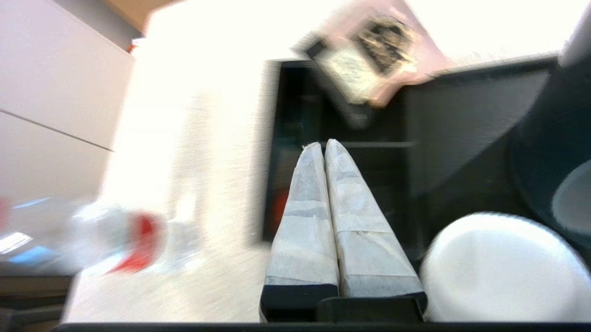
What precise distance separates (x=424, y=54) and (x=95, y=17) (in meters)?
2.014

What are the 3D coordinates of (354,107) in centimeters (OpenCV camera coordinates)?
(5.4, -6.1, 28.2)

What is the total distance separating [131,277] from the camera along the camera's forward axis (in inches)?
16.85

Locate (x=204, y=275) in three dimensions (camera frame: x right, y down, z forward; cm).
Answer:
(-11.5, 12.9, 37.5)

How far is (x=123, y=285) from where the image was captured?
1.414 ft

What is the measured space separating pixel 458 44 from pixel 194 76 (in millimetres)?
401

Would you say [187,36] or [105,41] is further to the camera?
[105,41]

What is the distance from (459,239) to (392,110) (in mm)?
130

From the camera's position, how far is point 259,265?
1.135 ft

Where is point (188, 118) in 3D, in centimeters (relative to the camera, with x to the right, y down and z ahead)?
(-17.6, -8.7, 48.5)

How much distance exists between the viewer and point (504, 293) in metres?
0.238

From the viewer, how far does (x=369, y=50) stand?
0.273m

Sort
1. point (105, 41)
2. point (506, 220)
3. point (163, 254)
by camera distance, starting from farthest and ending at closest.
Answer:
point (105, 41) → point (163, 254) → point (506, 220)

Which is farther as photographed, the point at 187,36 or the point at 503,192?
the point at 187,36

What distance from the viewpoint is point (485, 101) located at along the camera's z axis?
29.0cm

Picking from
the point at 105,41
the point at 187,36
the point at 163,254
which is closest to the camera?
the point at 163,254

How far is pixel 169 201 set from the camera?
1.459 ft

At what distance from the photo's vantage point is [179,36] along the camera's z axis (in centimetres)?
58.0

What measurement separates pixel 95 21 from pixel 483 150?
205.9 cm

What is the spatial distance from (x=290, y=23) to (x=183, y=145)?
0.820 ft

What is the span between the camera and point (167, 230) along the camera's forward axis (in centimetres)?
33.5

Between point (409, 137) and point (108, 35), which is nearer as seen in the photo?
point (409, 137)

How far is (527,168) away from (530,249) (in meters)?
0.065
